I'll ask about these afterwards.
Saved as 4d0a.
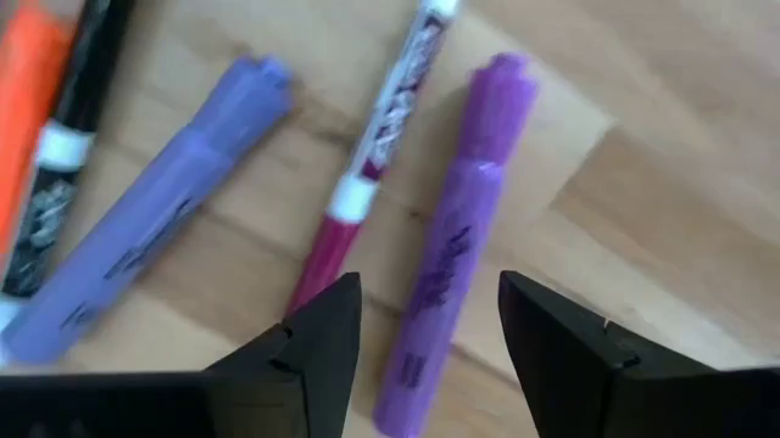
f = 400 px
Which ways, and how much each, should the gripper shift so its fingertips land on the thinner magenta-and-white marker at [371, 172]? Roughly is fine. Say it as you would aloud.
left two centimetres; up three centimetres; forward one centimetre
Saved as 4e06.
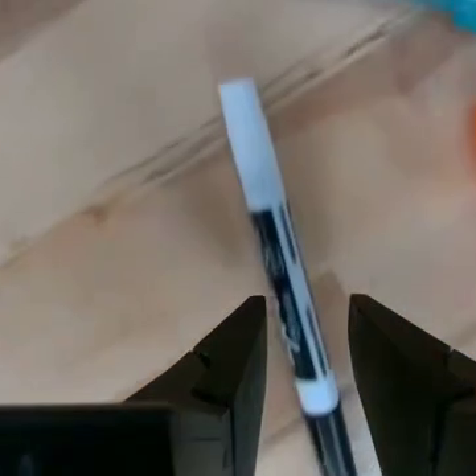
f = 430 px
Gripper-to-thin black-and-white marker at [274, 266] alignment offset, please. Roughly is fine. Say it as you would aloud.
left one centimetre; up one centimetre
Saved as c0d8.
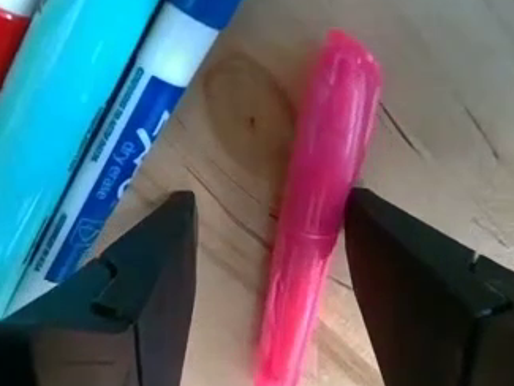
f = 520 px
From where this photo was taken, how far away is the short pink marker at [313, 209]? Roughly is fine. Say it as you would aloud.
ten centimetres
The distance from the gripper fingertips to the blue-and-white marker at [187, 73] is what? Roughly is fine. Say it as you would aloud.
four centimetres
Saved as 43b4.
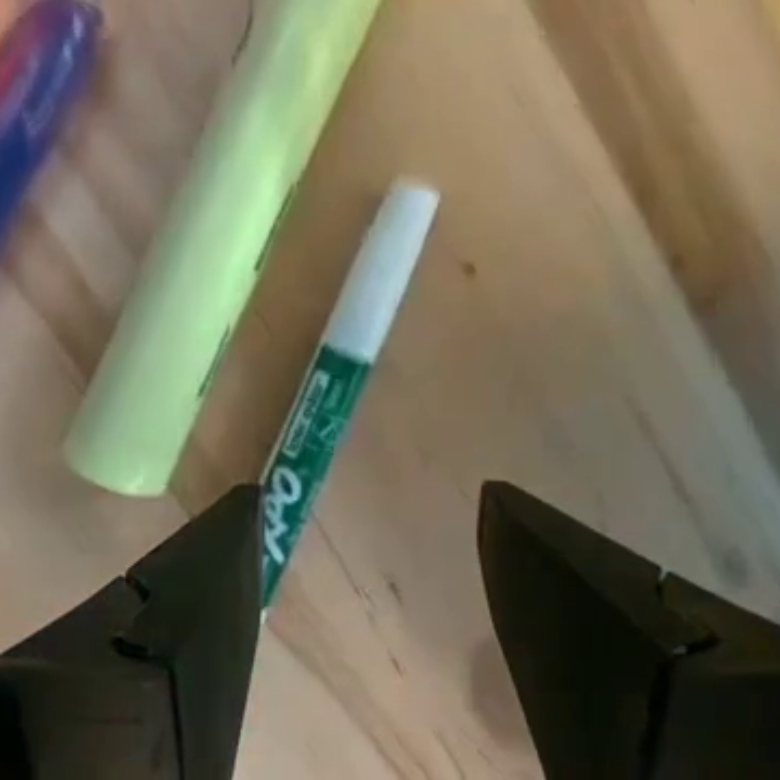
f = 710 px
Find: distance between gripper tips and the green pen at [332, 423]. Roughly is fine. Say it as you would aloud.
two centimetres
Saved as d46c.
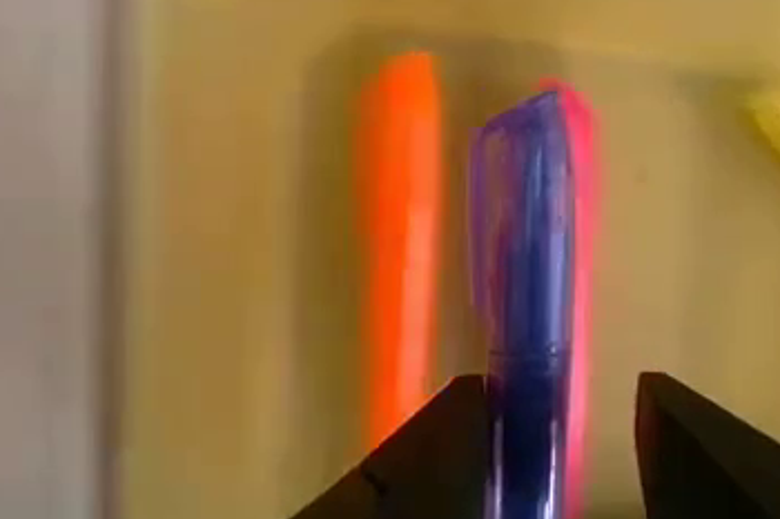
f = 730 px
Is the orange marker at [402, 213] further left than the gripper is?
yes
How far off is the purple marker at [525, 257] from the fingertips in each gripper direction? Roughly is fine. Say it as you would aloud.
left zero centimetres; up two centimetres; forward one centimetre
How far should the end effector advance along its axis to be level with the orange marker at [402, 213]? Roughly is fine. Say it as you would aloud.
four centimetres
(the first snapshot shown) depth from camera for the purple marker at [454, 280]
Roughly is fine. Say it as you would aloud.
eleven centimetres
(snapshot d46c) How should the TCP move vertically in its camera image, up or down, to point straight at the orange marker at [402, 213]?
up
